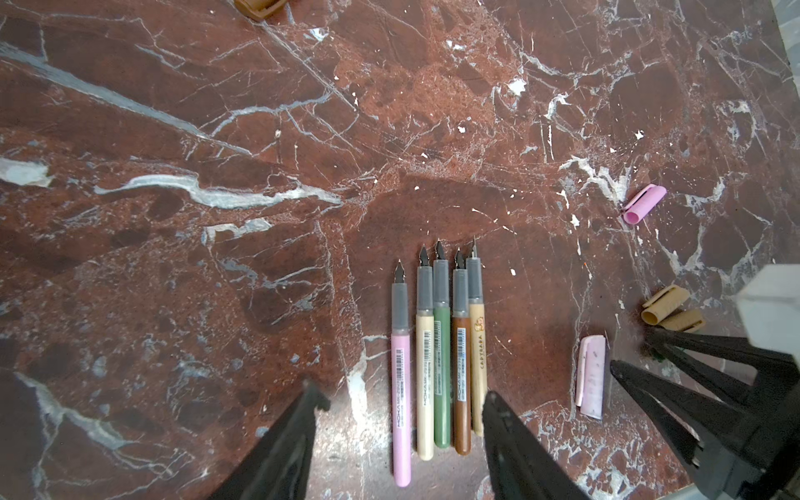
Horizontal move in the image needed to bring the pink pen cap seen at (648, 196) to the brown pen seen at (462, 422): left.
The vertical direction in the image that takes the gripper away from the brown pen seen at (462, 422) is up.
the depth move for the brown pen seen at (462, 422) to reach the pink pen cap seen at (648, 196), relative to the camera, is farther
